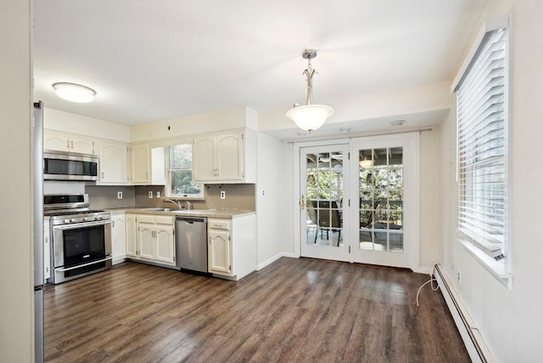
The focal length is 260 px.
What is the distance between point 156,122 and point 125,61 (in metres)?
2.26

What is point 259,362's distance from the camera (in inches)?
73.5

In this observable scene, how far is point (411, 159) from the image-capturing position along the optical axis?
3797 millimetres

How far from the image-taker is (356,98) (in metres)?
3.29

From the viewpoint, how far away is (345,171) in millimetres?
4223

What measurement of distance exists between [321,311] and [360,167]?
7.72ft

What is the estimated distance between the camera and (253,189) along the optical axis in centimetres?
406

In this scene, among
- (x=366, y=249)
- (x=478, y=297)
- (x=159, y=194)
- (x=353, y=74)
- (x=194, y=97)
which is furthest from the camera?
(x=159, y=194)

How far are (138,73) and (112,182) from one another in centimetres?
265

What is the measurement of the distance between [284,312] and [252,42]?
2511 millimetres

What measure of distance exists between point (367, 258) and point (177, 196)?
342cm

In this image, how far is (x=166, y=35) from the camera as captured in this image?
198 centimetres

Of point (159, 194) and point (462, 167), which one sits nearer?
point (462, 167)

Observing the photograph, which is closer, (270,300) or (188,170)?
(270,300)

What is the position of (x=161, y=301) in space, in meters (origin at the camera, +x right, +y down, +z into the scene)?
(-1.22, 1.33, 2.87)

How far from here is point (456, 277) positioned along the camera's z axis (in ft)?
8.38

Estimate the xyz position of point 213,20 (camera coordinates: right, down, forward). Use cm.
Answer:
(-41, -113, 182)

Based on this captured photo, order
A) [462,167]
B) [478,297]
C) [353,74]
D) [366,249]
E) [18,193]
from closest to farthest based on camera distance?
[18,193], [478,297], [462,167], [353,74], [366,249]

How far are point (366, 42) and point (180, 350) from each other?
285 cm

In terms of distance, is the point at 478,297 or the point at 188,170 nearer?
the point at 478,297

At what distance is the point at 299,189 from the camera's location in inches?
180

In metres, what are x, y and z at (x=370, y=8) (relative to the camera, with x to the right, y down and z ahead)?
(0.65, -1.13, 1.69)

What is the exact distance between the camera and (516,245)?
127 centimetres
